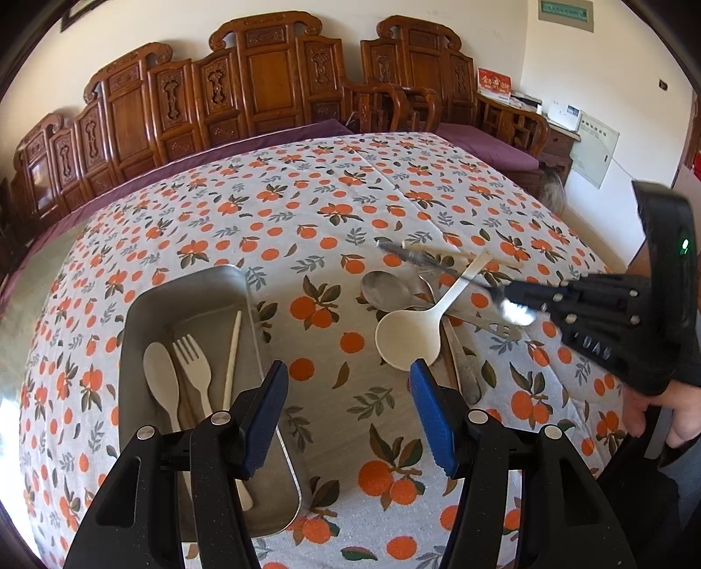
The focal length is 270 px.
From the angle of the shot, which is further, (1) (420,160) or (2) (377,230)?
(1) (420,160)

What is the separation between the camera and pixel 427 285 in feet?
0.897

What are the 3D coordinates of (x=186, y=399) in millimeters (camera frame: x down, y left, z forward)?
(86, 139, 187)

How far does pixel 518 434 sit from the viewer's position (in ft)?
0.224

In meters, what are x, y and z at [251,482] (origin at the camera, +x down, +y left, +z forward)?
(0.134, 0.072, 0.153)

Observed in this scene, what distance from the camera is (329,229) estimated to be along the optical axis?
33.5cm

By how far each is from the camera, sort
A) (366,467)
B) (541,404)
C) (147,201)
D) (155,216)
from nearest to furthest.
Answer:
(366,467) → (541,404) → (155,216) → (147,201)

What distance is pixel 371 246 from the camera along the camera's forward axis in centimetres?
31.3

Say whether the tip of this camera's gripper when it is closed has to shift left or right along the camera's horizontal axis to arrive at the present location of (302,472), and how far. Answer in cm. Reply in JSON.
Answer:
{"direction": "left", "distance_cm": 3.2}

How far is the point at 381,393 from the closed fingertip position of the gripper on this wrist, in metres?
0.085

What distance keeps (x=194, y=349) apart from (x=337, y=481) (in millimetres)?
158

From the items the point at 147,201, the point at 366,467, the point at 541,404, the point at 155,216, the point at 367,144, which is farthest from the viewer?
the point at 367,144

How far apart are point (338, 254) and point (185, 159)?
1059mm

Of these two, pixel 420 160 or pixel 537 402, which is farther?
pixel 420 160

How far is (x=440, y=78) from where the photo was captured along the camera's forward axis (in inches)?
41.25

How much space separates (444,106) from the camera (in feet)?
3.783

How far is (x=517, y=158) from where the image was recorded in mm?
869

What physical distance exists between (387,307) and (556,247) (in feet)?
1.037

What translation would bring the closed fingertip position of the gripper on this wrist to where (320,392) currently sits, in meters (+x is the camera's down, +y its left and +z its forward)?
(0.039, 0.023, 0.071)

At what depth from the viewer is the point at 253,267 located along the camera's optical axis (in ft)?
0.959

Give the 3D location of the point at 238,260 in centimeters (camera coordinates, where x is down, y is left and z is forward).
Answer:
(-4.5, 13.3, 30.0)

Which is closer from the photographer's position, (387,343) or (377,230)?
(387,343)

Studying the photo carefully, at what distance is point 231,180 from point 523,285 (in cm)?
50.0

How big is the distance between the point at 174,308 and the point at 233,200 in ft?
0.795

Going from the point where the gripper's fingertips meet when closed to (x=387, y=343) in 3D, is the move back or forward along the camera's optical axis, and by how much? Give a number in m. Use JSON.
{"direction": "forward", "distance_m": 0.089}

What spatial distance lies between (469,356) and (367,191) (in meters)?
0.298

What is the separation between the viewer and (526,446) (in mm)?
62
